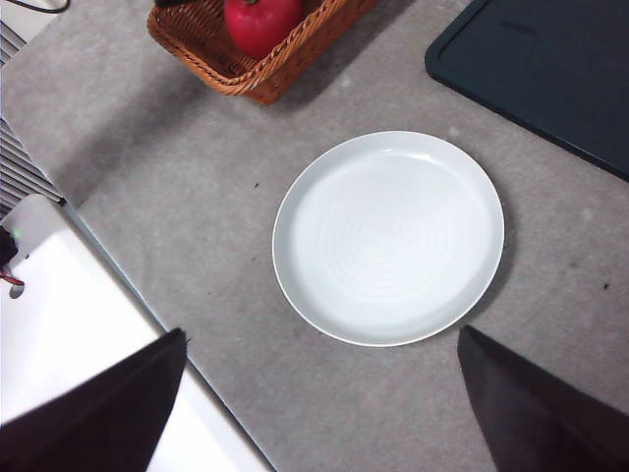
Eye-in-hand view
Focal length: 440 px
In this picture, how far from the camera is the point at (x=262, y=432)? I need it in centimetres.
34.1 cm.

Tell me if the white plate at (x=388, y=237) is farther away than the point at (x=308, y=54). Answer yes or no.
No.

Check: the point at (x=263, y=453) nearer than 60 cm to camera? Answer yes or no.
Yes.

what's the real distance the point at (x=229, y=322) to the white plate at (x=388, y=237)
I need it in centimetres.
15.5 cm.

